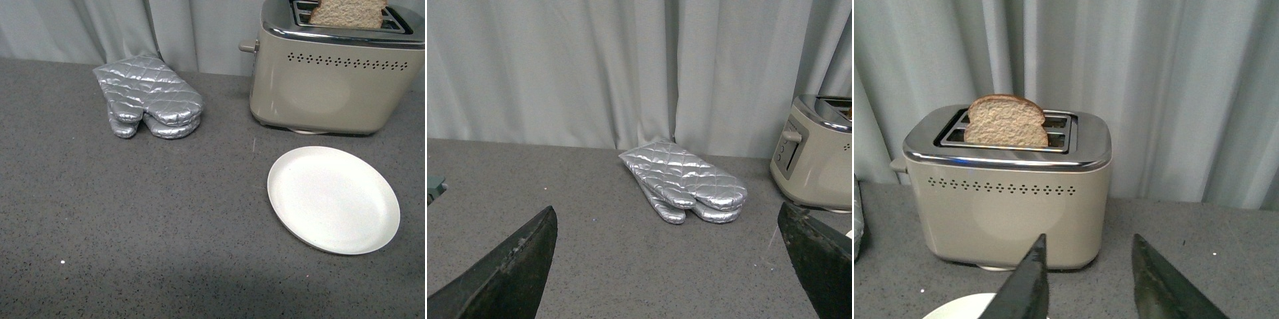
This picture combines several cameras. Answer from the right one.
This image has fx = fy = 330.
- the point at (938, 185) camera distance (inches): 14.7
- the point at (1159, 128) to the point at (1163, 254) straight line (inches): 8.7
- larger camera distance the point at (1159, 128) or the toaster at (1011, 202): point at (1159, 128)
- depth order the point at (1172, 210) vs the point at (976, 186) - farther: point at (1172, 210)
